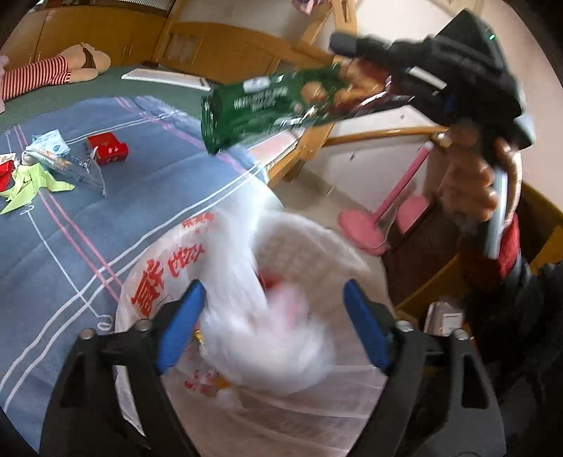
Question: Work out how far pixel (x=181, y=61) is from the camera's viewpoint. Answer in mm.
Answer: 1172

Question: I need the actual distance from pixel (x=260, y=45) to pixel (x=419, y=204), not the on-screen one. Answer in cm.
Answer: 143.6

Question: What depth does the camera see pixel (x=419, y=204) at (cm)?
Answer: 118.3

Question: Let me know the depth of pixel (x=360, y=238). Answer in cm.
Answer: 120.5

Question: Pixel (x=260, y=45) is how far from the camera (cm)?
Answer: 98.9

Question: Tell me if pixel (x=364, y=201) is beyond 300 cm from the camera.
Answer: Nope.

